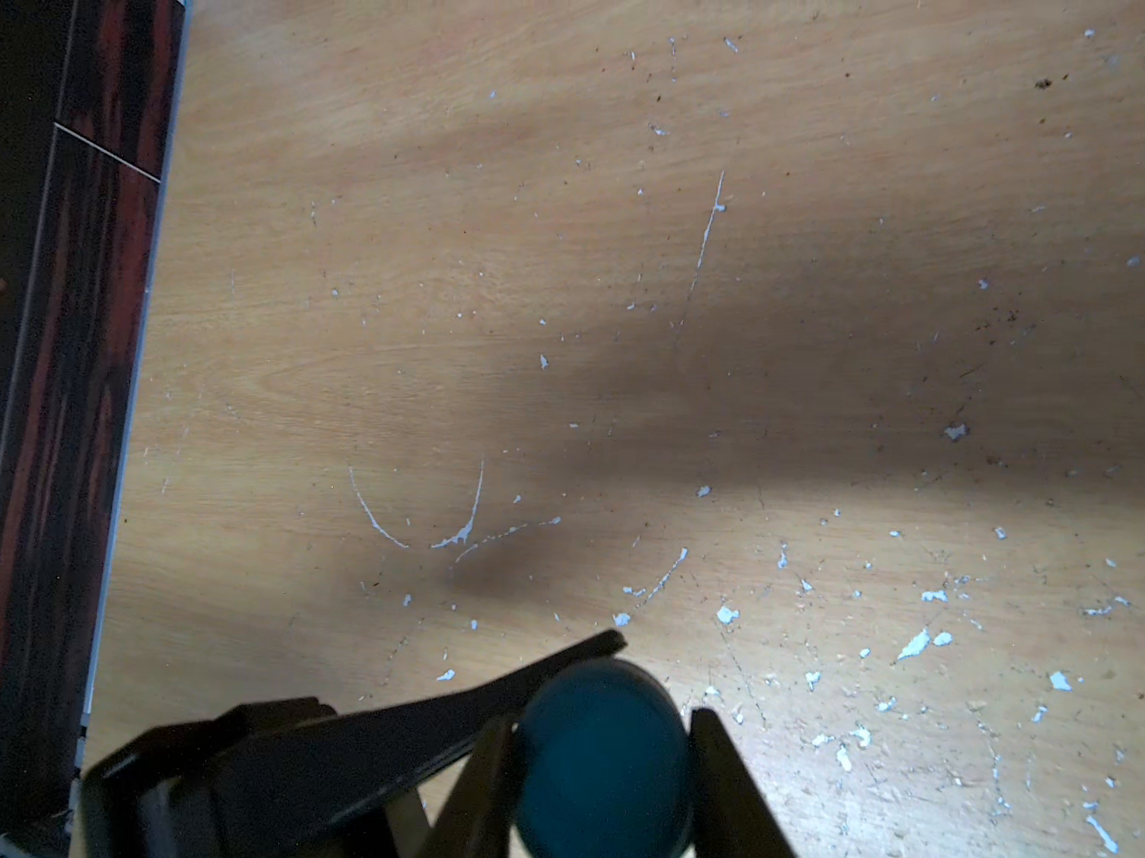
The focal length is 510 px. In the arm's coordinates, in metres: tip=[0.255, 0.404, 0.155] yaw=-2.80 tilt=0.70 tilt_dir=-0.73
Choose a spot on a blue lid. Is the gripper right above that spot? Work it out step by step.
Blue lid: pixel (602, 782)
Going straight down, the gripper lands at: (586, 744)
Gap right in the picture: about 0.006 m
Gap up in the picture: about -0.001 m
Picture right, in the arm's axes = (cos(yaw), sin(yaw)) = (cos(-2.80), sin(-2.80)) = (-0.942, -0.335)
Picture up, in the arm's axes = (-sin(yaw), cos(yaw)) = (0.335, -0.942)
Move = gap right * picture right + gap up * picture up = 0.006 * (-0.942, -0.335) + (-0.001) * (0.335, -0.942) = (-0.006, -0.001) m
Goal = tip + move = (0.255, 0.404) + (-0.006, -0.001) = (0.249, 0.403) m
Distance to move = sqrt((-0.006)^2 + (-0.001)^2) = 0.006 m
Lined up (within 0.02 m)? 0.006 < 0.02, so yes
